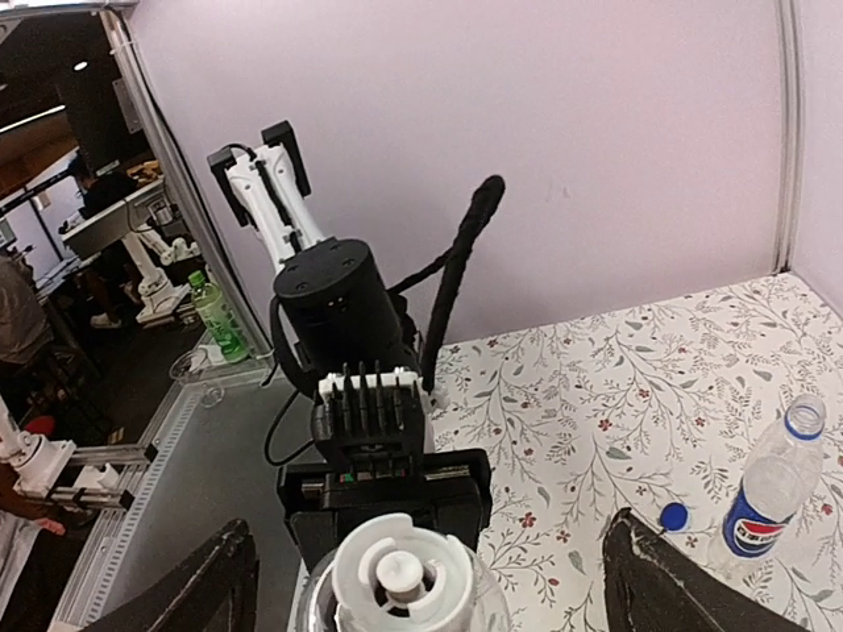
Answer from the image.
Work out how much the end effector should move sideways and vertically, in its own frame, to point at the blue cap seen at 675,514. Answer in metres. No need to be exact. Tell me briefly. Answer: Go 0.27 m to the right and 0.27 m down.
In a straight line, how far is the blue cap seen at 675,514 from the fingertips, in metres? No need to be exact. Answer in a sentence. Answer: Measured from the fingertips, the blue cap seen at 675,514 is 0.43 m away.
